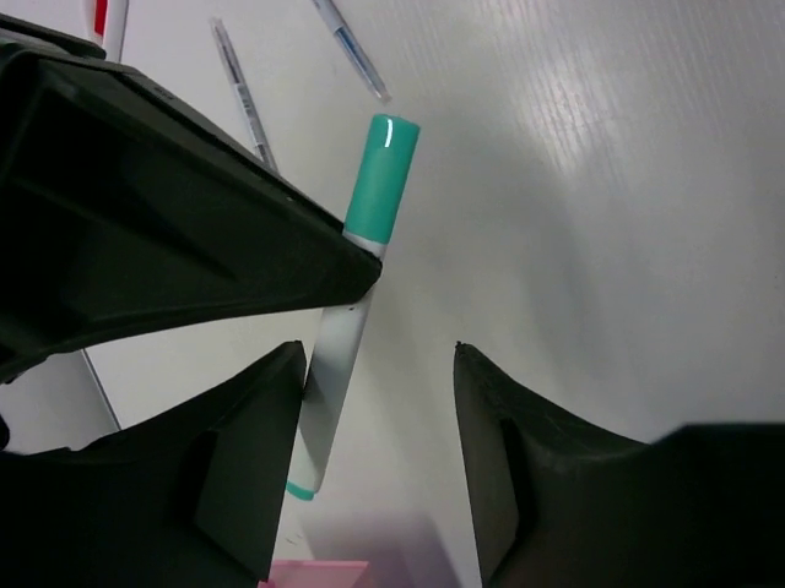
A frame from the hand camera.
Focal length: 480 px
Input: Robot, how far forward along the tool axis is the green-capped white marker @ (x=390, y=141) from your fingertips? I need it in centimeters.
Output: 2.4cm
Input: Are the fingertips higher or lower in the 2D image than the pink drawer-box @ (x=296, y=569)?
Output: higher
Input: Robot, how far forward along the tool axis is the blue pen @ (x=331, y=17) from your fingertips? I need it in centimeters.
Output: 26.3cm
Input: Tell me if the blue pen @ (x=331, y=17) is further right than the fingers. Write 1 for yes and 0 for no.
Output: 0
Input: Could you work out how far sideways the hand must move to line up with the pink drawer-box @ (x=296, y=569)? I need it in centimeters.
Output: 6.8cm to the left
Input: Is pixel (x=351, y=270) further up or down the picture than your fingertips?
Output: up
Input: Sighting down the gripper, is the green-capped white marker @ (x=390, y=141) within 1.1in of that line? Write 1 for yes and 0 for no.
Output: 0
